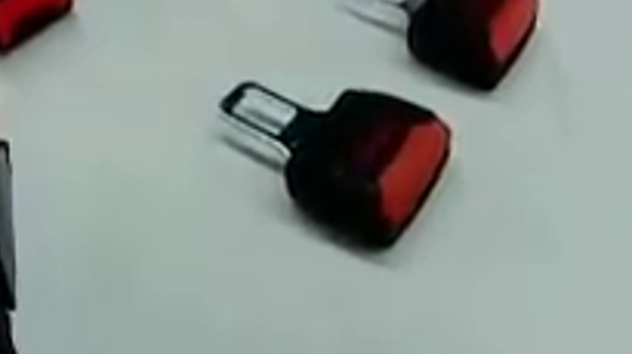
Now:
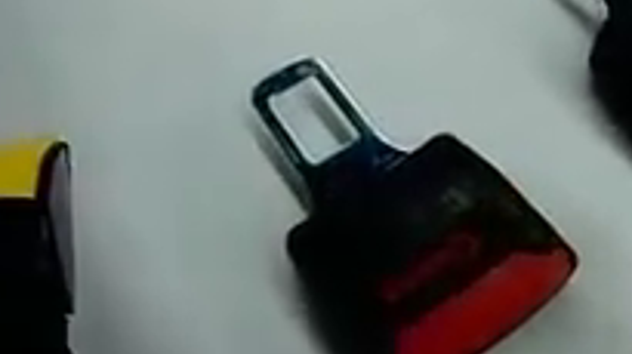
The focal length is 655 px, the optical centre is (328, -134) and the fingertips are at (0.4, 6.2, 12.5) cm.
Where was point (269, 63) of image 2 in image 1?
[220, 93]
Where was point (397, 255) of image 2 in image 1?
[354, 146]
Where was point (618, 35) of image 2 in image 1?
[421, 22]
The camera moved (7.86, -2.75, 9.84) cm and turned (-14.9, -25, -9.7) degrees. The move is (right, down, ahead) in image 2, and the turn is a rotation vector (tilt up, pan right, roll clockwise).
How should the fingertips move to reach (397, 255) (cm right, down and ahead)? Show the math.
Match in image 1: (354, 146)
Lens distortion: too large to triangulate
Depth ~ 11.3 cm
Right of the camera ~ 1.4 cm
Down from the camera ~ 7.8 cm
From the fingertips = (right, down, depth) - fingertips = (1.4, 7.8, 11.3) - (0.4, 6.2, 12.5) = (1.0, 1.6, -1.2) cm
Would closing now pinch that exact spot? maybe
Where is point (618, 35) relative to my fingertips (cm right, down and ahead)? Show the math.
Match in image 1: (421, 22)
Lens distortion: large, but it mostly cancels out here
Without the rotation = (421, 22) rotated by (14.9, 25, 9.7) degrees = (727, -100)
Parallax in y = -100 - 35 = -135 px
Pixels from centre = -100 - (-134) = 34 px
Depth = (focal length * move down - pixels from centre * move ahead) / parallax = (655 * (-2.75) - 34 * 9.84) / (-135) = (-1801.25 - 334.56) / (-135) = -2135.81 / (-135) = 15.8 cm
Right of the camera ~ 7.8 cm
Down from the camera ~ 4.5 cm
From the fingertips = (right, down, depth) - fingertips = (7.8, 4.5, 15.8) - (0.4, 6.2, 12.5) = (7.4, -1.7, 3.3) cm
Would closing now pinch that exact spot? no
